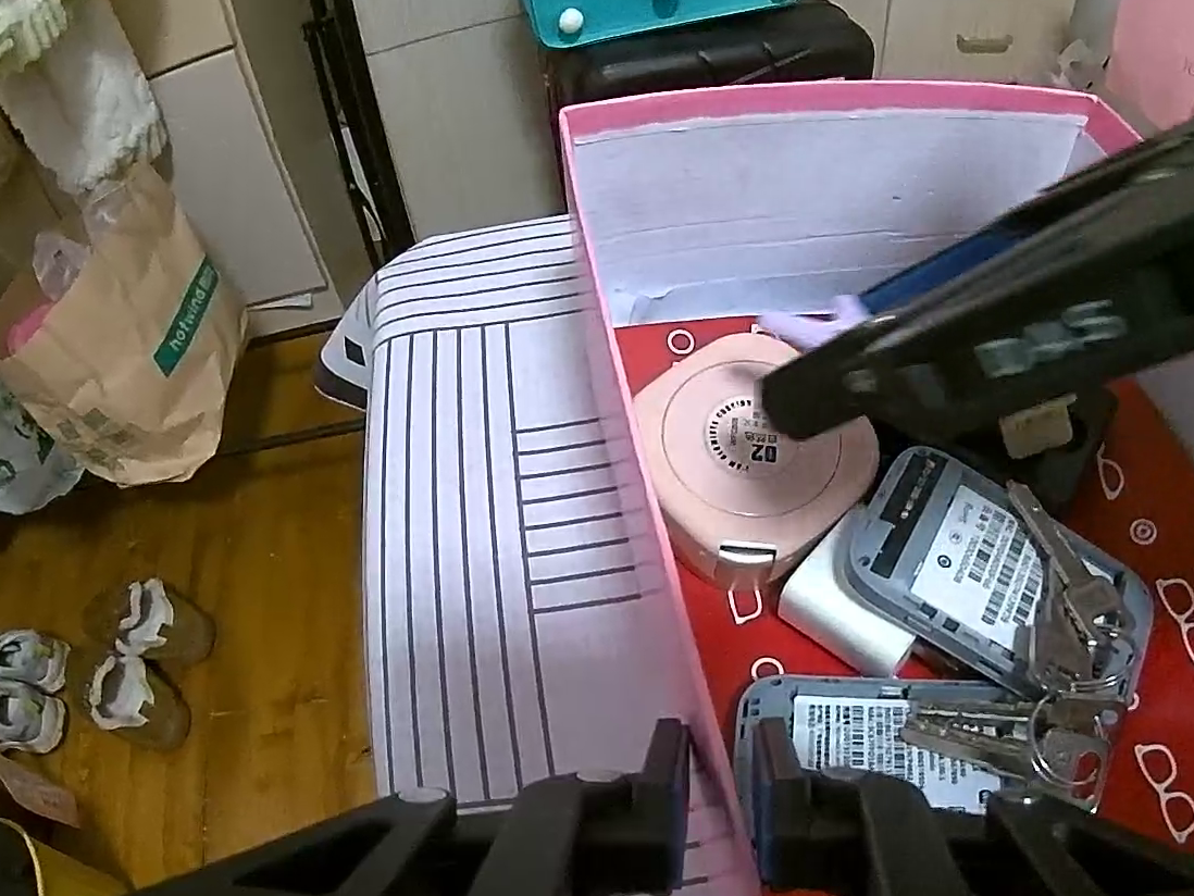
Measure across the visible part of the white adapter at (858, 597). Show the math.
Real size ≈ 4.1 cm
Opposite edges: (809, 555), (914, 645)
Apparent size = √((914 - 809)² + (645 - 555)²) = 138 px
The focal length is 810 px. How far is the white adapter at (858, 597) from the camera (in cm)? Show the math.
Depth = focal length · real size / apparent size = 810 · 4.1 / 138 = 24.1 cm
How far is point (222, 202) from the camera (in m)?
0.971
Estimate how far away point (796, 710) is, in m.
0.231
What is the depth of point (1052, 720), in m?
0.208
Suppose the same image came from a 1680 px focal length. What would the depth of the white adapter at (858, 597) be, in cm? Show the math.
Depth = focal length · real size / apparent size = 1680 · 4.1 / 138 = 49.9 cm
